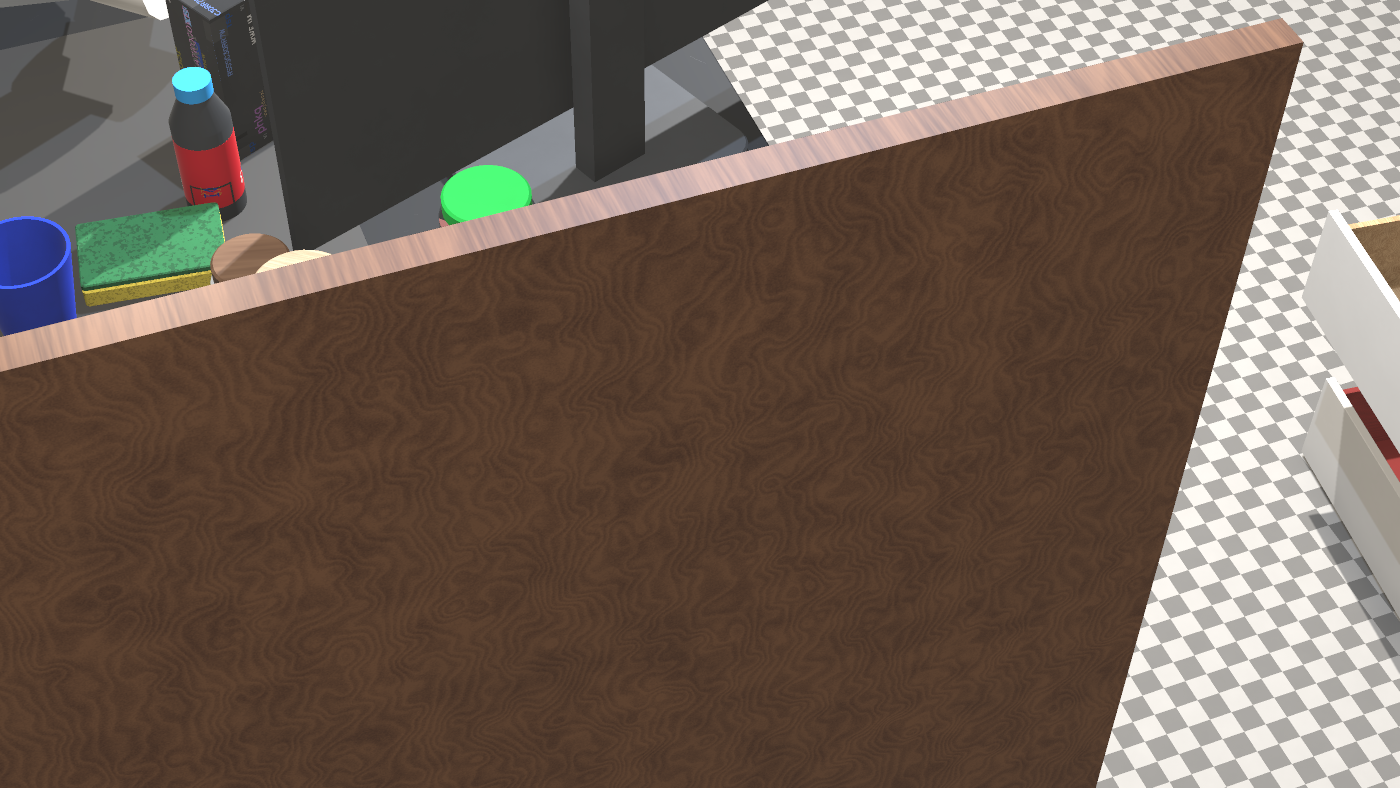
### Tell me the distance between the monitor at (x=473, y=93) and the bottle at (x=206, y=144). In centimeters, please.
22 cm.

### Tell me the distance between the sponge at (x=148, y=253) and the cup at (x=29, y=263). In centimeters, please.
9 cm.

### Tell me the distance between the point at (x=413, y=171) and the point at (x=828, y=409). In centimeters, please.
65 cm.

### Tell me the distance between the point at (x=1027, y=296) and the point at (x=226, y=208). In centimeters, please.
86 cm.

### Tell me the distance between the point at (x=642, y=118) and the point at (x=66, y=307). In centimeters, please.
49 cm.

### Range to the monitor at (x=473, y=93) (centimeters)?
166 cm.

